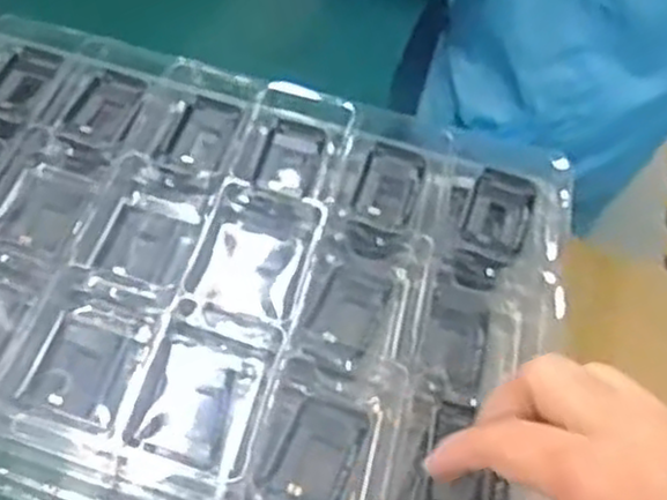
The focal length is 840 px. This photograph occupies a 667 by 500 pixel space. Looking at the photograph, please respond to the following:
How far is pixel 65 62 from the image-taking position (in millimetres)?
539

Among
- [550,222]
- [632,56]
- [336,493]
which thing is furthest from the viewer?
[632,56]

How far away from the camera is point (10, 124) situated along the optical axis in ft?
1.605

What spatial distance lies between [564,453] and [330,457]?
0.430ft

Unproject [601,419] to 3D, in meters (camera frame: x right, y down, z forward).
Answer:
(0.091, 0.063, 0.329)

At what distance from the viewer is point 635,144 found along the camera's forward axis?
105.6 cm

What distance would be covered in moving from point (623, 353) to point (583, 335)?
39mm

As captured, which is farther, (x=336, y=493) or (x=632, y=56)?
(x=632, y=56)

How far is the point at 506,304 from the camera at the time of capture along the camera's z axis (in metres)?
0.506

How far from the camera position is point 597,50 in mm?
977

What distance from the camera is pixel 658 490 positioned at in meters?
0.302

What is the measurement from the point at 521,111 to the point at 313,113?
1.595 ft

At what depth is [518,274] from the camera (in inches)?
20.14

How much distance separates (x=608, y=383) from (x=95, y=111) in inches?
13.11

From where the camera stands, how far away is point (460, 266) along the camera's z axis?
1.683 ft

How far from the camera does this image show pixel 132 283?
45.4cm

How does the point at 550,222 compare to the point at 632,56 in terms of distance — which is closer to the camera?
the point at 550,222

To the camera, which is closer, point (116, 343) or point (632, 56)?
point (116, 343)

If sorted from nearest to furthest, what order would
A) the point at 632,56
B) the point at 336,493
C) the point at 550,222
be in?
the point at 336,493 < the point at 550,222 < the point at 632,56

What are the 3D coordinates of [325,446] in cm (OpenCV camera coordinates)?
(-0.6, 9.7, 41.8)

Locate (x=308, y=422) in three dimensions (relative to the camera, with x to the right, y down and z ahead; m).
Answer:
(-0.014, 0.086, 0.421)

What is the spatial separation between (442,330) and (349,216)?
0.274 ft

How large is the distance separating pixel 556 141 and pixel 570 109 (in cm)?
3.6
